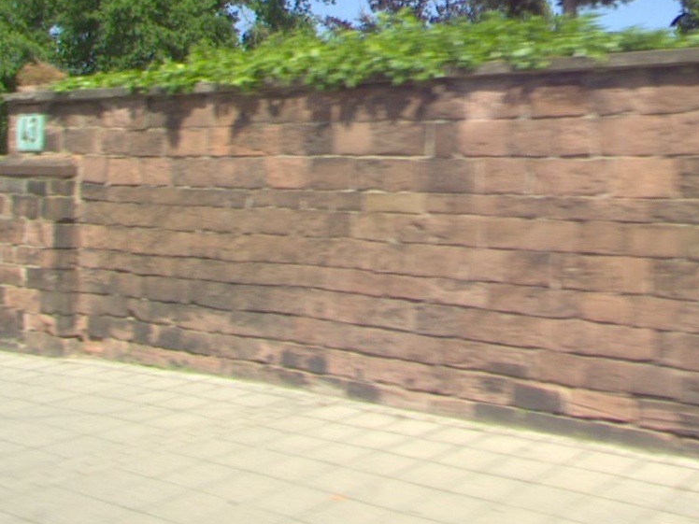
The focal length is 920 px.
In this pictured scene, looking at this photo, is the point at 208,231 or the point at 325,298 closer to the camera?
the point at 325,298

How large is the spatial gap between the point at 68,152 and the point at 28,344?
1.55 metres

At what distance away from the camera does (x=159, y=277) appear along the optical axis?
7.19 m

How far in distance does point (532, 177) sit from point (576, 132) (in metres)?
0.36

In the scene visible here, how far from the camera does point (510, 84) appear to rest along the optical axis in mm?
5049

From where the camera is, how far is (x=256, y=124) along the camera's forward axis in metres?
6.45

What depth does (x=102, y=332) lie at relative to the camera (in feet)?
25.2

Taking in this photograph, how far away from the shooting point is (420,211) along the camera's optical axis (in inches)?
218

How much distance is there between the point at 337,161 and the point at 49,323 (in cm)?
340

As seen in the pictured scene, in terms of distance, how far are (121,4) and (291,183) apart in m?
25.7

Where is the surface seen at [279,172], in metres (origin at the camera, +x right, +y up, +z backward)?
(-0.45, 0.58, -6.34)

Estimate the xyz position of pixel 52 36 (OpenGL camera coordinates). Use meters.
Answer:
(-9.89, 7.42, -32.74)

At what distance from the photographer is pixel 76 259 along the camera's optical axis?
7.89 metres

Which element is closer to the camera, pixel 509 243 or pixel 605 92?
pixel 605 92

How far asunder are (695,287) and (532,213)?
1.02 m

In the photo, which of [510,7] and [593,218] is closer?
[593,218]

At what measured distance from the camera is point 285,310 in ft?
20.9

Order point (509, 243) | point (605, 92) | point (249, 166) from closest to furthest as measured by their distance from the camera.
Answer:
point (605, 92) → point (509, 243) → point (249, 166)

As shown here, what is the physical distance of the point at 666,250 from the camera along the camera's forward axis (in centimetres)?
447

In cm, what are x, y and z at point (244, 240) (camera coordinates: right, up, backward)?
(-70, 15, -659)

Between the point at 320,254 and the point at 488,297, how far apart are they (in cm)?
131

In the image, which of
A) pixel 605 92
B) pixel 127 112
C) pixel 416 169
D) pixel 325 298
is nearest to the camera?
pixel 605 92

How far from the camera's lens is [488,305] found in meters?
5.22
